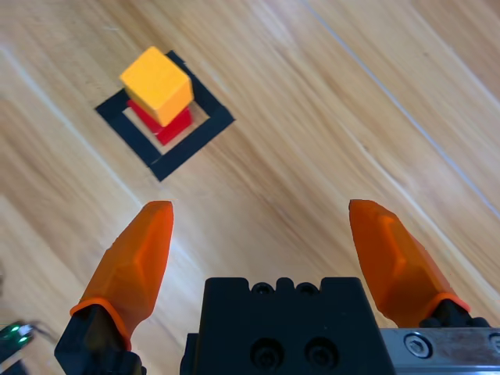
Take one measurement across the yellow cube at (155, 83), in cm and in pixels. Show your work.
True size ≈ 5.3 cm
Edges: (134, 62), (182, 110)
Apparent size = √((182 - 134)² + (110 - 62)²) = 68 px
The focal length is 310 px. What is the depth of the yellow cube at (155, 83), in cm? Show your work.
Depth = focal length × true size / apparent size = 310 × 5.3 / 68 = 24.2 cm
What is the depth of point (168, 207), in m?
0.132
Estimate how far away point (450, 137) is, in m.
0.348
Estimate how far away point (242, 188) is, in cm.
31.8
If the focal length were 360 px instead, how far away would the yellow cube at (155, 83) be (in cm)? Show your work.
Depth = focal length × true size / apparent size = 360 × 5.3 / 68 = 28.1 cm
